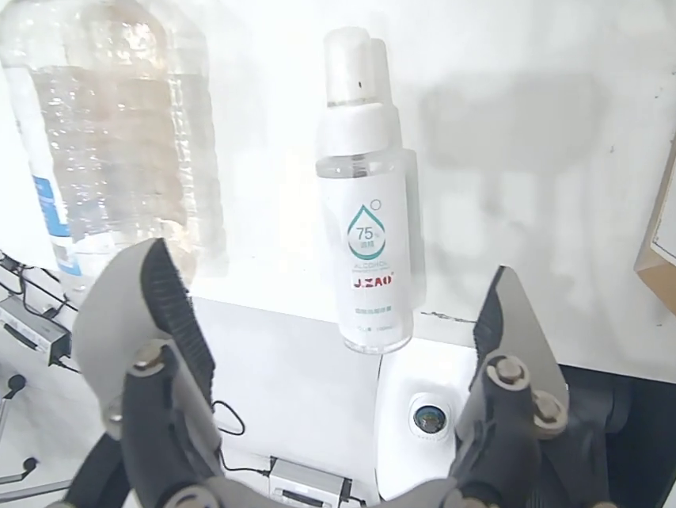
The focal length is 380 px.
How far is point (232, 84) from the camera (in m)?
0.186
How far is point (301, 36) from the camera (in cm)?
16.9
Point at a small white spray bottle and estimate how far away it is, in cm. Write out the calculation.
Pixel: (367, 200)
Edges: (320, 192), (406, 188)
Span in the image = √((406 - 320)² + (192 - 188)²) = 86 px
Real span ≈ 3.5 cm
Depth = focal length × real span / span in the image = 380 × 3.5 / 86 = 15.5 cm
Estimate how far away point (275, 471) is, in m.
1.216
